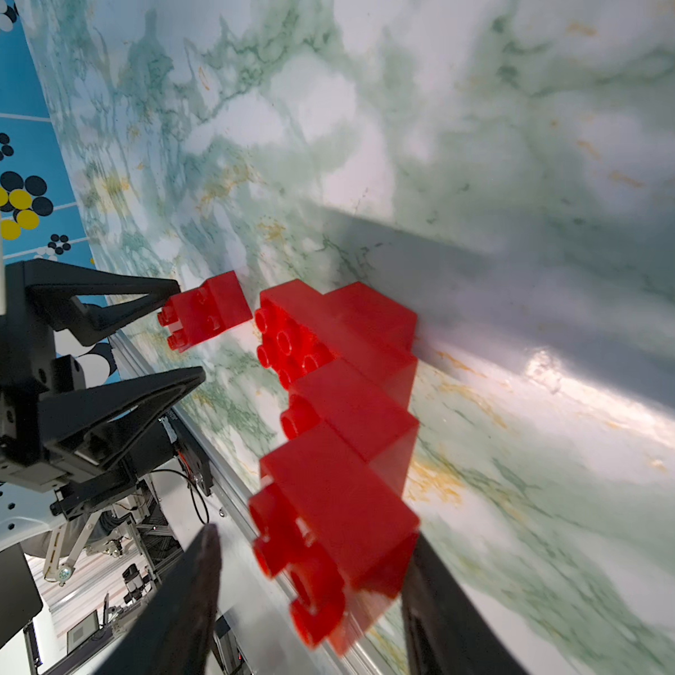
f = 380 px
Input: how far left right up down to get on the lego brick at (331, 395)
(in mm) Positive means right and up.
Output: [8, 30]
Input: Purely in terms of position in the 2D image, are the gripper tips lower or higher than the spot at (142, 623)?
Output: higher
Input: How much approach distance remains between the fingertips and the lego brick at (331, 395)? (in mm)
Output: 19
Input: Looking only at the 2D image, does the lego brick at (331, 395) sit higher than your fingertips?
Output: yes
